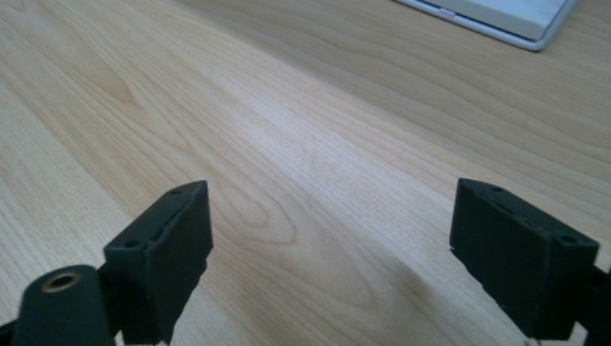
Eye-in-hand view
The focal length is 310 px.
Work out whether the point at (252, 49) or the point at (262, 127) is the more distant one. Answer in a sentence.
Between the point at (252, 49) and the point at (262, 127), the more distant from the lens is the point at (252, 49).
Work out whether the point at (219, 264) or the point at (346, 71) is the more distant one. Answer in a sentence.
Between the point at (219, 264) and the point at (346, 71), the more distant from the lens is the point at (346, 71).
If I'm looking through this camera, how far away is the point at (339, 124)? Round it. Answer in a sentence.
The distance from the camera to the point at (339, 124) comes out to 16 centimeters.
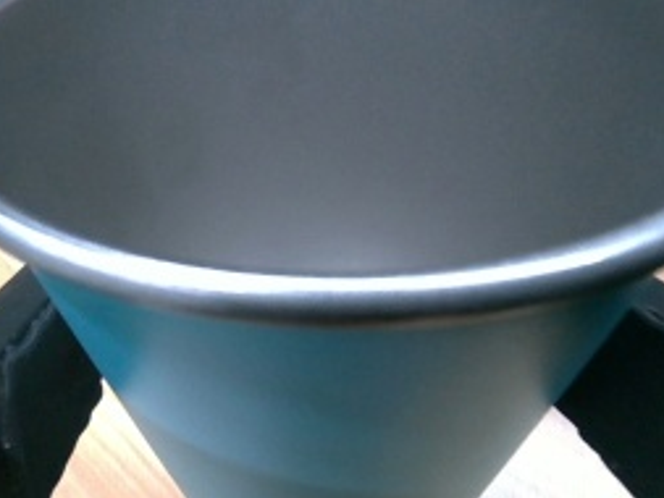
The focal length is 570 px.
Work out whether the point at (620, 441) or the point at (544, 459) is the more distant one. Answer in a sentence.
Between the point at (620, 441) and the point at (544, 459), the more distant from the lens is the point at (544, 459).
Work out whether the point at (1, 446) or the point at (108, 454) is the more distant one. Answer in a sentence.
Between the point at (1, 446) and the point at (108, 454), the more distant from the lens is the point at (108, 454).
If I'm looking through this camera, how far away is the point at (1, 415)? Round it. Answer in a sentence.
The distance from the camera to the point at (1, 415) comes out to 6 centimeters.
